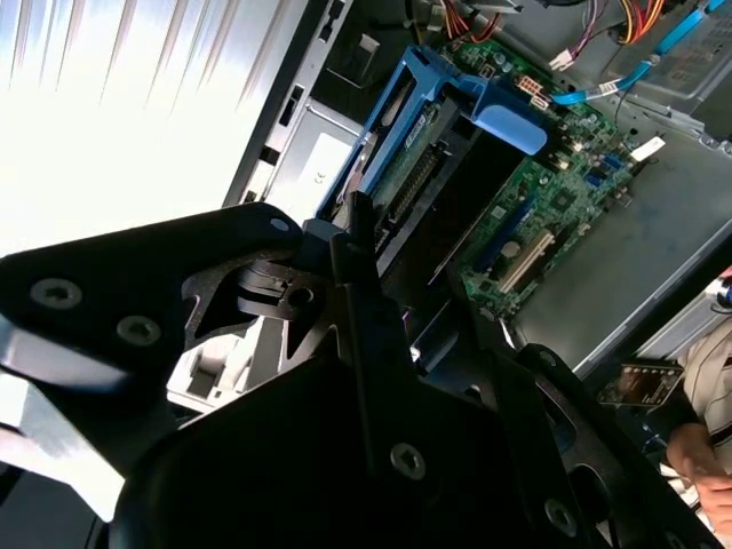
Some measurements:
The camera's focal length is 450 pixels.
I'm trying to figure out if the spot at 284,225 or the spot at 39,447 is closer to the camera. Which? Reply in plain English. Answer: In the depth comparison of the spot at 284,225 and the spot at 39,447, the closer one is the spot at 39,447.
Okay, the spot at 541,32 versus the spot at 518,310: which one's closer to the camera? Reply in plain English. Answer: Checking the spot at 541,32 against the spot at 518,310, the one with less depth is the spot at 541,32.
Is it the spot at 589,424 or the spot at 593,120 that's farther from the camera? Reply in plain English. Answer: Ranking the spot at 589,424 and the spot at 593,120 by depth, the farther comes out as the spot at 593,120.
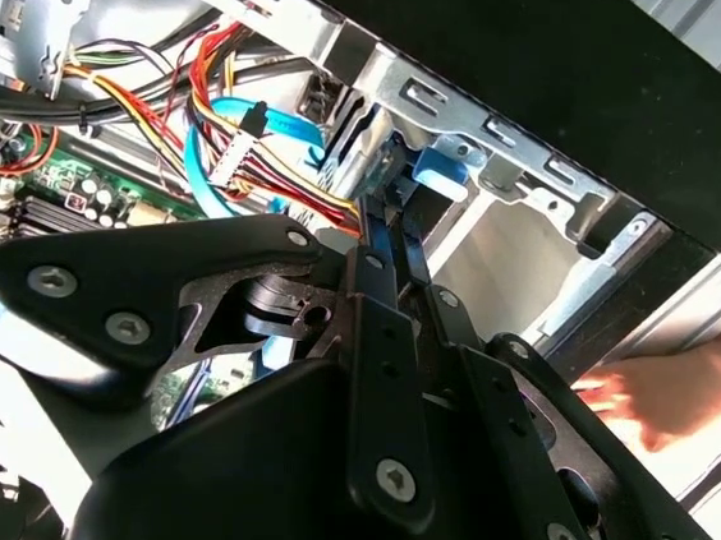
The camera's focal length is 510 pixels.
I'm trying to figure out if the spot at 445,128 or the spot at 522,319 is closer to the camera. Which? Reply in plain English. Answer: In the depth comparison of the spot at 445,128 and the spot at 522,319, the closer one is the spot at 445,128.
Okay, the spot at 23,167 versus the spot at 437,217: which one's closer to the camera? Reply in plain English. Answer: Checking the spot at 23,167 against the spot at 437,217, the one with less depth is the spot at 437,217.
Is it the spot at 139,38 or the spot at 198,188 that's farther from the camera? Reply in plain English. Answer: Ranking the spot at 139,38 and the spot at 198,188 by depth, the farther comes out as the spot at 139,38.
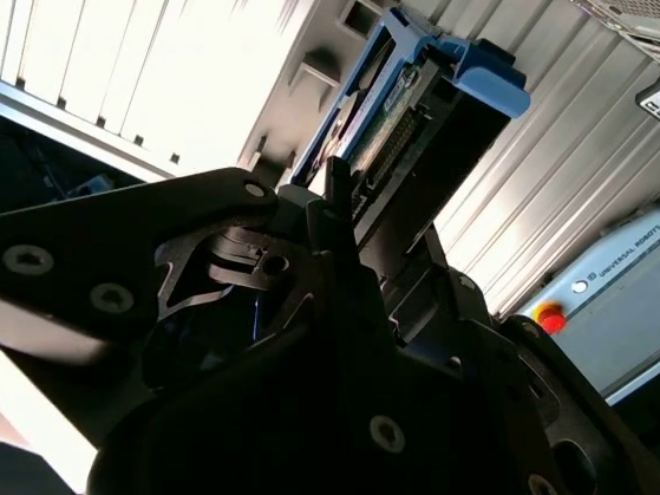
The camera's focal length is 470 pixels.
I'm trying to figure out if the spot at 546,384 or the spot at 132,32 is closer to the camera. Which? Reply in plain English. Answer: In the depth comparison of the spot at 546,384 and the spot at 132,32, the closer one is the spot at 546,384.
Okay, the spot at 6,10 versus the spot at 567,391: which one's closer to the camera? Reply in plain English. Answer: Checking the spot at 6,10 against the spot at 567,391, the one with less depth is the spot at 567,391.
Is it the spot at 436,142 or the spot at 521,415 that's farther from the camera? Reply in plain English. Answer: Ranking the spot at 436,142 and the spot at 521,415 by depth, the farther comes out as the spot at 436,142.
